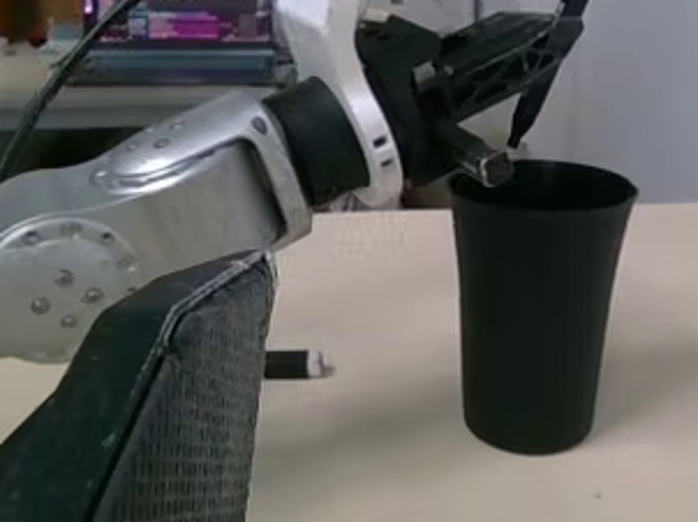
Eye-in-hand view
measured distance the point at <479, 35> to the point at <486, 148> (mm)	44
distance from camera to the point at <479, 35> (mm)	346
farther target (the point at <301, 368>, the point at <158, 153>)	point at <301, 368>
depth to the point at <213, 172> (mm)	299
